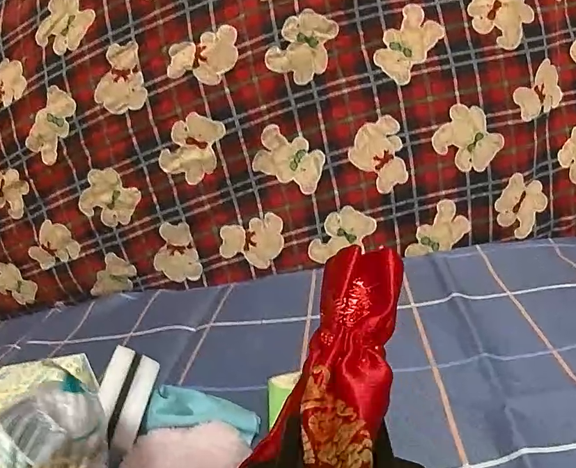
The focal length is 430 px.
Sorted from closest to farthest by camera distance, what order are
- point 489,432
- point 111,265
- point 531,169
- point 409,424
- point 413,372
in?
1. point 489,432
2. point 409,424
3. point 413,372
4. point 531,169
5. point 111,265

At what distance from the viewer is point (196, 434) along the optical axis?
19.6cm

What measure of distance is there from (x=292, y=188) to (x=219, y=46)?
166 millimetres

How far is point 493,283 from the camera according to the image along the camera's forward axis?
1.161 feet

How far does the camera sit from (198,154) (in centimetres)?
43.0

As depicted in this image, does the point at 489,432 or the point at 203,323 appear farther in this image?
the point at 203,323

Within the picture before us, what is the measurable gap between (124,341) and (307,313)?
0.589 feet

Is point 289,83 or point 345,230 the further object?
point 345,230

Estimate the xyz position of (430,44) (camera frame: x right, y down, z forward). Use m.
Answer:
(0.135, -0.196, 0.385)

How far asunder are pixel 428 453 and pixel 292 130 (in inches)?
12.86

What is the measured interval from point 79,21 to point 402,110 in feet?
1.151

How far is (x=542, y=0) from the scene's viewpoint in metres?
0.341

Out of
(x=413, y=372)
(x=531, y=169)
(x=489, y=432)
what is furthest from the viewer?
(x=531, y=169)

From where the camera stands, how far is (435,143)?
416 mm

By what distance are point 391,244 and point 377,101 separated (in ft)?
0.509

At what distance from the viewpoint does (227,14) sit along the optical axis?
0.382 meters

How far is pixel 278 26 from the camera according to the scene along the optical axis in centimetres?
38.3

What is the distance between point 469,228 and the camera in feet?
1.440

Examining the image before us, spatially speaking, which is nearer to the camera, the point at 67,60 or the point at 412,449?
the point at 412,449

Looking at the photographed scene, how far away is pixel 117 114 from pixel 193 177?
0.109 metres

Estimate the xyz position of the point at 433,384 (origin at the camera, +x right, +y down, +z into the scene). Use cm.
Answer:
(9.0, 9.1, 24.1)

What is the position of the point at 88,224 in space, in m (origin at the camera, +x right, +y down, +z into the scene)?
(-0.228, -0.019, 0.456)

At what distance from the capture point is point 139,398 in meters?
0.205
